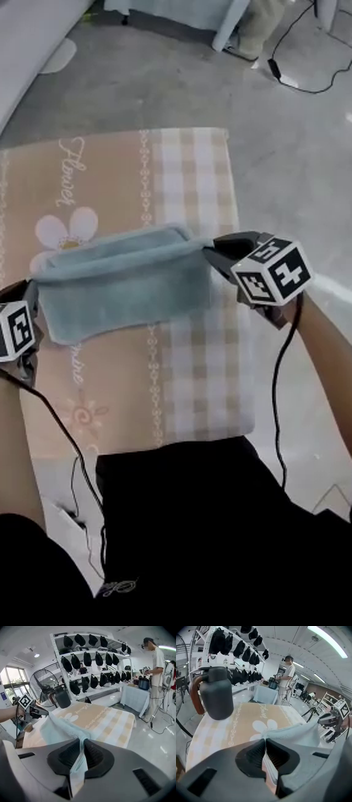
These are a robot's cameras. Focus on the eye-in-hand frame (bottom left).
depth order the spot at pixel (104, 701) vs the spot at pixel (86, 691) - farther:
spot at pixel (104, 701)
true distance the spot at pixel (104, 701) to the spot at pixel (124, 717) (inches):
55.7
distance from camera to the spot at pixel (118, 708) (inches):
55.4
